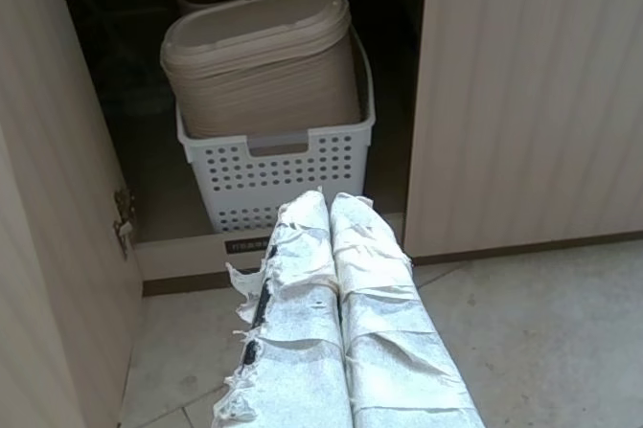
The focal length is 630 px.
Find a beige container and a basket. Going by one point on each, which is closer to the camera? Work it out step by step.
Beige container: pixel (256, 56), depth ≈ 74.5 cm
Basket: pixel (251, 175), depth ≈ 84.9 cm
Comparison: 74.5 < 84.9
Closer to the camera: beige container
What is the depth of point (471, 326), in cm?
90.0
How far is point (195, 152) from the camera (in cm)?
81.4
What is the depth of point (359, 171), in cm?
85.7
